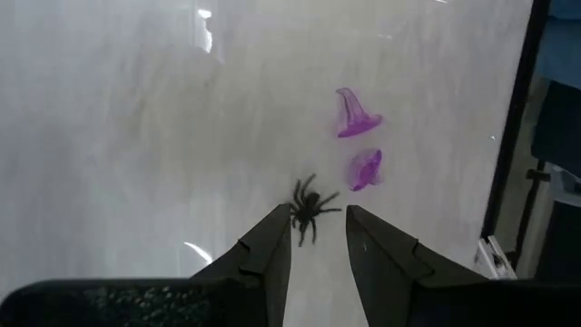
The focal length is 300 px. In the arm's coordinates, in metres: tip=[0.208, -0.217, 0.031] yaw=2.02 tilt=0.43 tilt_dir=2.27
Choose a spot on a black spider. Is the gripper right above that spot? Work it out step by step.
Black spider: pixel (305, 210)
Going straight down, the gripper lands at: (286, 190)
Gap right in the image ≈ 0.010 m
Gap up in the image ≈ -0.011 m
Image right, in the arm's axes = (cos(yaw), sin(yaw)) = (cos(2.02), sin(2.02)) = (-0.434, 0.901)
Image up, in the arm's axes = (-sin(yaw), cos(yaw)) = (-0.901, -0.434)
Move = gap right × image right + gap up × image up = 0.010 × (-0.434, 0.901) + (-0.011) × (-0.901, -0.434) = (0.006, 0.014) m
New position = tip + move = (0.208, -0.217) + (0.006, 0.014) = (0.214, -0.203) m
Distance to move = √(0.006² + 0.014²) = 0.015 m
Lined up (within 0.02 m)? 0.015 < 0.02, so yes
